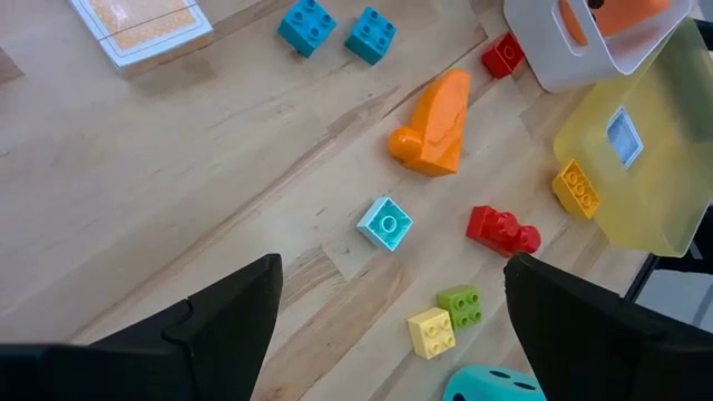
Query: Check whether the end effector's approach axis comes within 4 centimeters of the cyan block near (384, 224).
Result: no
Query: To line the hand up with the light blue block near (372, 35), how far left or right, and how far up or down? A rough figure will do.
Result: left 0 centimeters, up 9 centimeters
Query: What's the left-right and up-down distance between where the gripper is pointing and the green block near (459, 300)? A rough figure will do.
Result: right 8 centimeters, down 13 centimeters
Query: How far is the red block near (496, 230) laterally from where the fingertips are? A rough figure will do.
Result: right 11 centimeters
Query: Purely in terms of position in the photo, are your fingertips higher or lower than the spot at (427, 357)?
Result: higher
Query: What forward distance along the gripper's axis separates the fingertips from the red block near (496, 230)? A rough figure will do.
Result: 21 centimeters
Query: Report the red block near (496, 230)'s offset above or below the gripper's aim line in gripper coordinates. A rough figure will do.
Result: down 8 centimeters
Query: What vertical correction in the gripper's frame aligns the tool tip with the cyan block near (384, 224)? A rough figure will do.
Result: down 6 centimeters
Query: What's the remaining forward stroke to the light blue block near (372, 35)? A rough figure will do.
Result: 23 centimeters
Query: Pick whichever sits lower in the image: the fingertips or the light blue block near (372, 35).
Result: the fingertips
